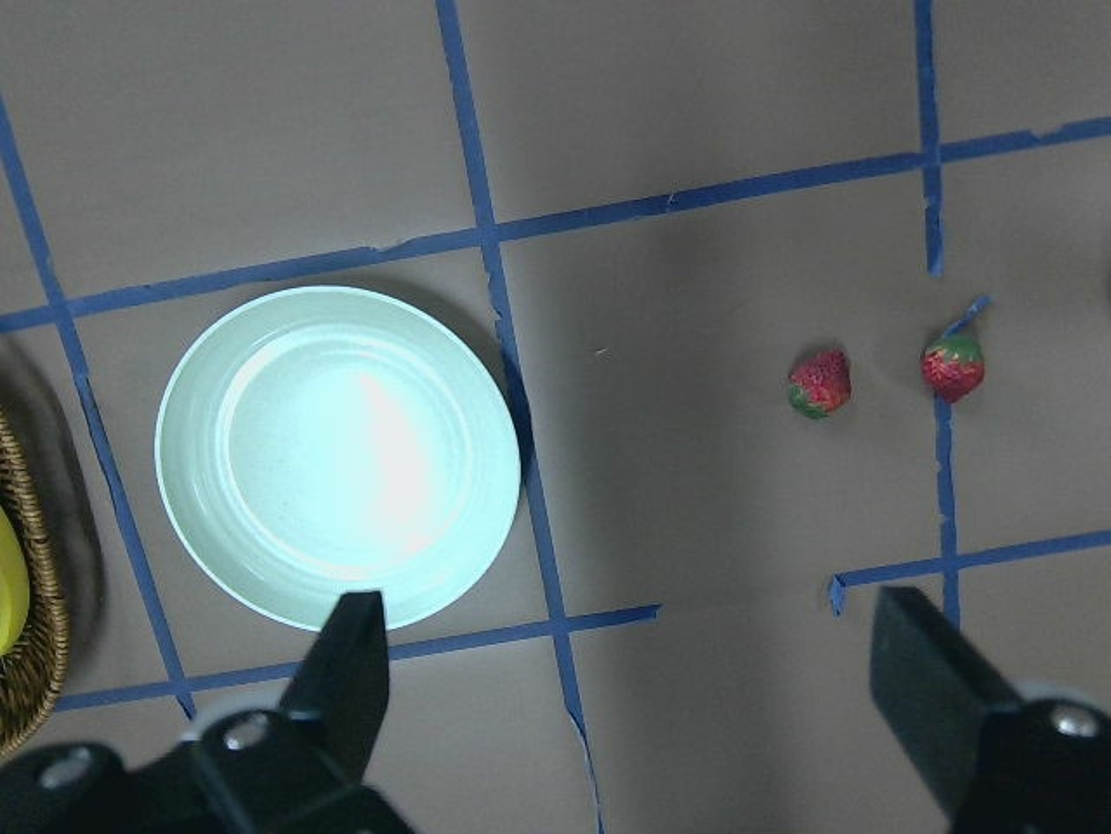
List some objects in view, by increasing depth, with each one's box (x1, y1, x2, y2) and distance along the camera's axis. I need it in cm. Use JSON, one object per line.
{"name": "red strawberry", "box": [788, 351, 851, 419], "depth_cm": 43.0}
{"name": "red strawberry", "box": [922, 335, 984, 405], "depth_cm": 43.1}
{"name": "yellow fruit", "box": [0, 511, 30, 655], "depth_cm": 44.2}
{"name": "white plate", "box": [154, 287, 521, 629], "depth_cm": 45.7}
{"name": "brown wicker basket", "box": [0, 408, 69, 756], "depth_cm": 46.6}

